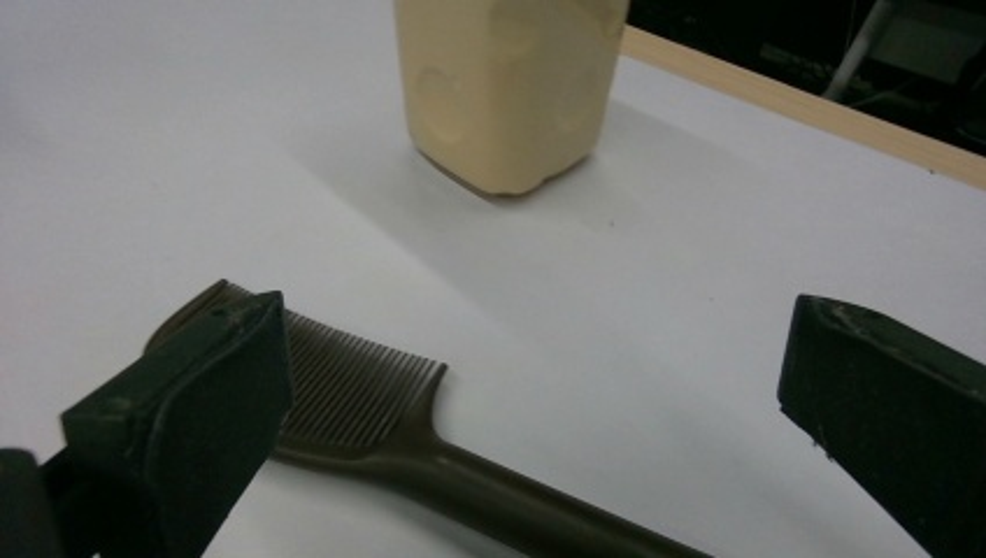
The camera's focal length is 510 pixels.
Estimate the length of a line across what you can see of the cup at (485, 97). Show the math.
Physical span ≈ 9.7 cm
Edge pixels: (403, 97), (608, 97)
Span in the image = 608 − 403 = 205 px
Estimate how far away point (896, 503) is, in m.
0.07
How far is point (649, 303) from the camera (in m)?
0.20
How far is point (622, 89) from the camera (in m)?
0.33
